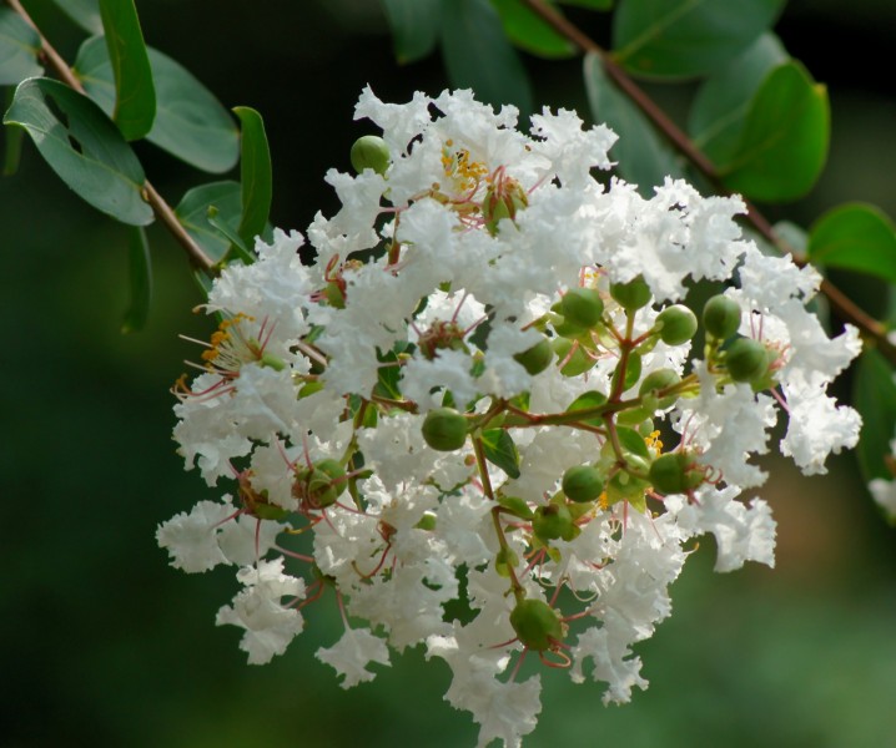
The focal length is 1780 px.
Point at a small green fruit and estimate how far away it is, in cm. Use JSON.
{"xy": [537, 625], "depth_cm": 30.9}
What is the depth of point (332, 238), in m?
0.319
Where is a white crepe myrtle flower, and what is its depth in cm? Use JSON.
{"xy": [496, 408], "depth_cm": 29.8}
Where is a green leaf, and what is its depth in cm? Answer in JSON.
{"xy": [174, 109], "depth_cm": 41.3}
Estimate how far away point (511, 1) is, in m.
0.493
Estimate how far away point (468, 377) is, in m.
0.286
